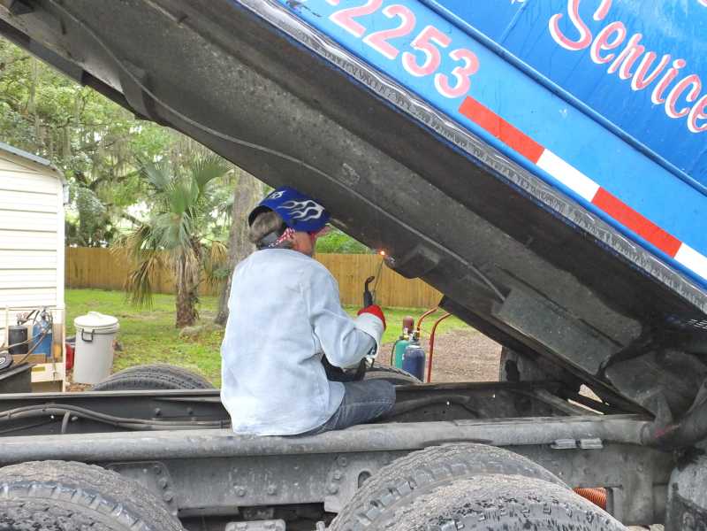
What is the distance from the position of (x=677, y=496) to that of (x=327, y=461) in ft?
5.12

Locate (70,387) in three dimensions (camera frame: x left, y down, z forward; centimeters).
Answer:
(390, 167, 848)

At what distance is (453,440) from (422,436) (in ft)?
0.44

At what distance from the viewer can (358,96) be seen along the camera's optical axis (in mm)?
2117

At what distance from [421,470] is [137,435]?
1.12 m

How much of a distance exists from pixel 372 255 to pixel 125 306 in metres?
8.53

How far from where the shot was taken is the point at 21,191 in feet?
32.9

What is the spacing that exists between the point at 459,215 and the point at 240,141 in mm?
1055

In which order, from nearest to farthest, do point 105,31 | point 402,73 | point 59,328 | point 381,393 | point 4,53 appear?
1. point 402,73
2. point 105,31
3. point 381,393
4. point 59,328
5. point 4,53

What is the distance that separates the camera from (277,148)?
274cm

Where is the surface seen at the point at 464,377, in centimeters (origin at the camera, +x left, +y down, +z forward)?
(-186, 187, 1032)

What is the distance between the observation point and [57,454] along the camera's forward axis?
7.63 feet

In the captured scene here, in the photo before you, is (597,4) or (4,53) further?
(4,53)

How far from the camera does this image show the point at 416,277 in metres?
3.42

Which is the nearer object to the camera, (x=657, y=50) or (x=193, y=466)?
(x=657, y=50)

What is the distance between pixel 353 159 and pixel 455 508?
1.38m

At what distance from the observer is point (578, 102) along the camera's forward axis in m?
2.05

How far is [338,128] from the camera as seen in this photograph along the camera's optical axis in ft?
8.08

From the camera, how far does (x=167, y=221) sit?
36.8 feet

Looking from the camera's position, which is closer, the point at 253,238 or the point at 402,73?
the point at 402,73

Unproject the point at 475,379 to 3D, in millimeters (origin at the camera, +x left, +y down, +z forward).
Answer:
(-1969, 1840, 9977)

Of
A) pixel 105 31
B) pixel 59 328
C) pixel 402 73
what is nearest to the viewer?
pixel 402 73

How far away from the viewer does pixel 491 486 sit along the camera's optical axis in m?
2.15
